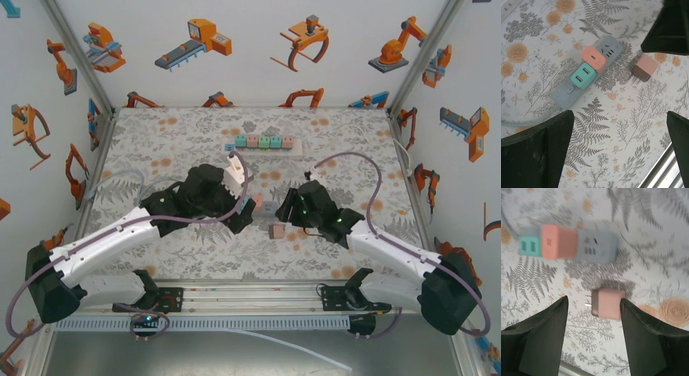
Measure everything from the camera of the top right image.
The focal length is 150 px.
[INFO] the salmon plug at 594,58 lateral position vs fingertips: 4 centimeters left
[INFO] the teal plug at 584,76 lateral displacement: 6 centimeters left
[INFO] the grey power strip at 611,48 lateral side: left
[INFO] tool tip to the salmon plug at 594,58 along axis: 14 centimeters
